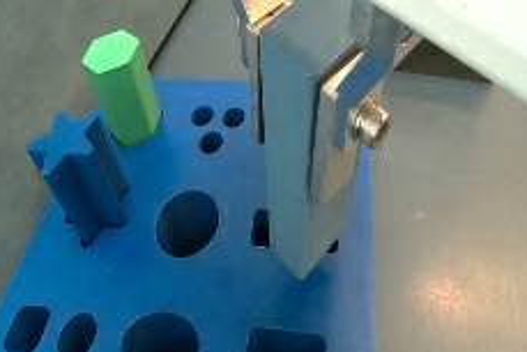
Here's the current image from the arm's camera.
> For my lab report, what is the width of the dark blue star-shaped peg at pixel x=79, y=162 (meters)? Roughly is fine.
Approximately 0.04 meters
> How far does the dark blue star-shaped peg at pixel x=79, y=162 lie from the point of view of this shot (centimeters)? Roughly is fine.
Approximately 21 centimeters
